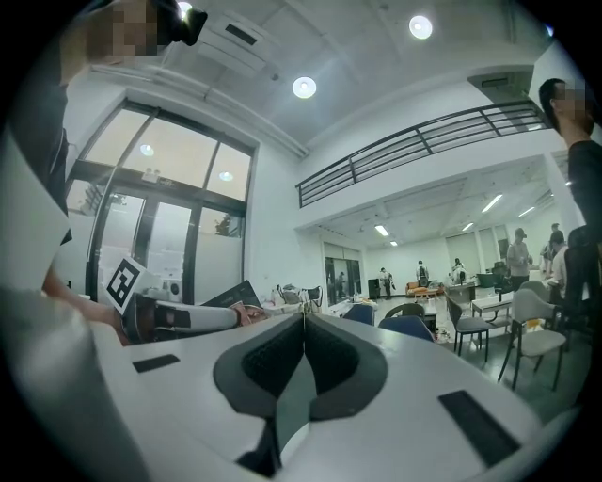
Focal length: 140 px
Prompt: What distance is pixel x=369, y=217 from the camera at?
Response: 153.0 in

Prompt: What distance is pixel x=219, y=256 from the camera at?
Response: 105.6 in

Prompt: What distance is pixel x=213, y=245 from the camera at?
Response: 103.8 in

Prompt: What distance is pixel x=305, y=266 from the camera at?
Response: 156.1 in

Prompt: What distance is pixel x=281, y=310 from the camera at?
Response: 104.6 in

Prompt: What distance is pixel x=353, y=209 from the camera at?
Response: 115.4 in

